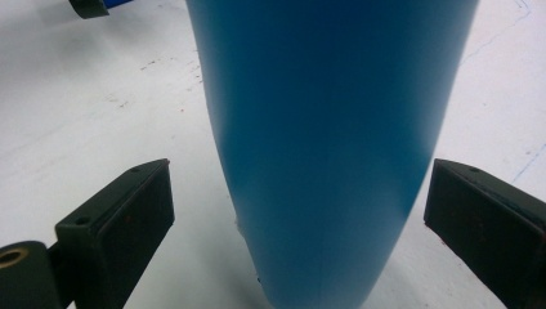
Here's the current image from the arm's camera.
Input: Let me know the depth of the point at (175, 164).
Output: ~17.8 centimetres.
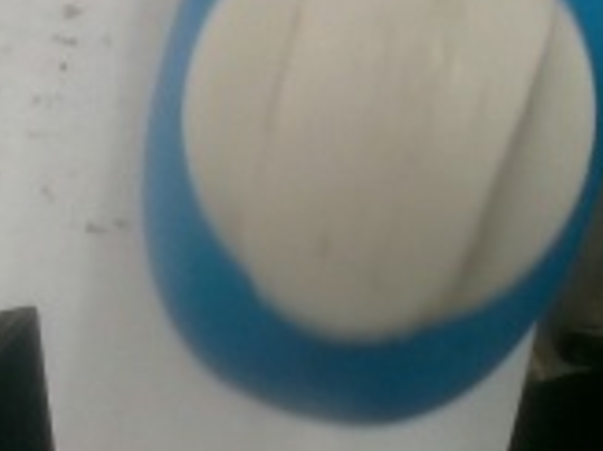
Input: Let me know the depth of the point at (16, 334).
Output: ~9.0 centimetres.
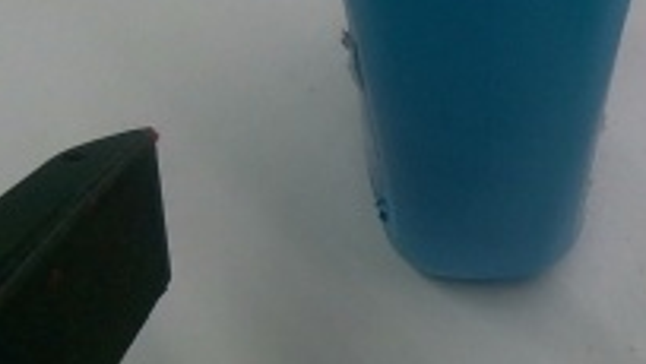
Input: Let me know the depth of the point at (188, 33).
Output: ~22.4 centimetres.
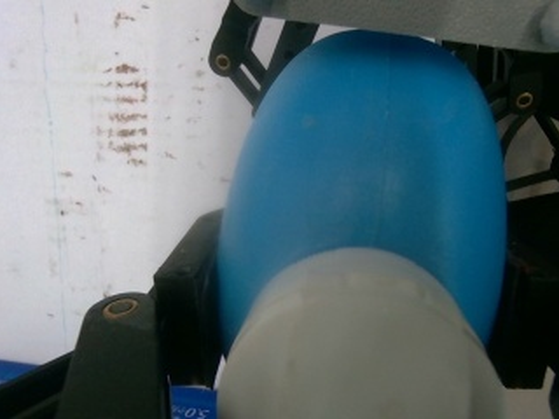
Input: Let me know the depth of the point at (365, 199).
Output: ~6.8 centimetres.
